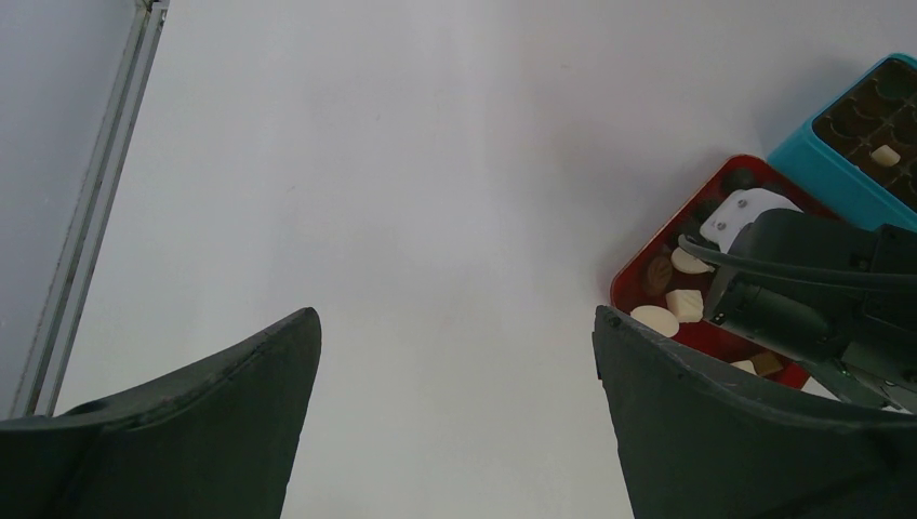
In the direction the gripper is pointing, how far off is the red tray near x=705, y=337?
A. 82 mm B. 179 mm C. 121 mm
Answer: C.
Do I correct left or right to get aligned with the red tray near x=705, y=337?
A. right B. left
Answer: A.
